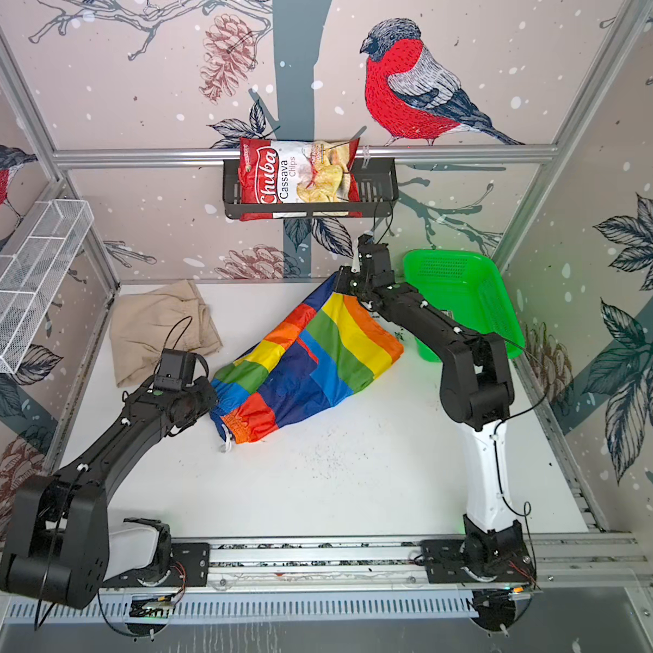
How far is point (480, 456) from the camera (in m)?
0.623
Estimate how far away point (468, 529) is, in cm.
69.1
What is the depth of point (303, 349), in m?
0.999
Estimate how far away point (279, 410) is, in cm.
91.5
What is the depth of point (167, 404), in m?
0.617
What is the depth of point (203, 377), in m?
0.810
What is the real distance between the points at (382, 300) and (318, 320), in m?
0.261
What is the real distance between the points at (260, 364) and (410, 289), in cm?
37.0
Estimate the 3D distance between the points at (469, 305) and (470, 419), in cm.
67.8
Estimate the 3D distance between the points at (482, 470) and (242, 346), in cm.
64.0
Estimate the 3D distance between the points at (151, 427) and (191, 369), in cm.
16.2
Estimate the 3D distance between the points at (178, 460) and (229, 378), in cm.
21.2
